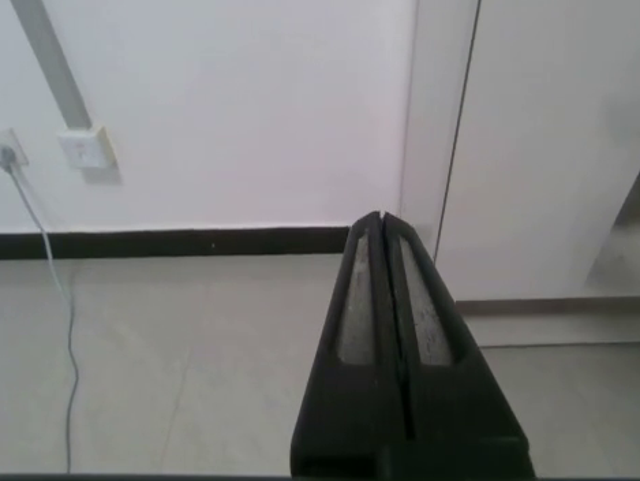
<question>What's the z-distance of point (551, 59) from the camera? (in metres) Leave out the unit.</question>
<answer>0.523</answer>
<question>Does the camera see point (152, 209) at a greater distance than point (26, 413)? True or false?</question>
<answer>true</answer>
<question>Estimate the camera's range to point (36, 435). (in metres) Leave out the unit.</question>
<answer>0.844</answer>
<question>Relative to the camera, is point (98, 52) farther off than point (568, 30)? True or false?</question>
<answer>true</answer>
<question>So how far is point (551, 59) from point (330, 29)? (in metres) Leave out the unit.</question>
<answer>0.418</answer>
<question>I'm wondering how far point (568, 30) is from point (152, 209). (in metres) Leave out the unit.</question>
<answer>0.905</answer>
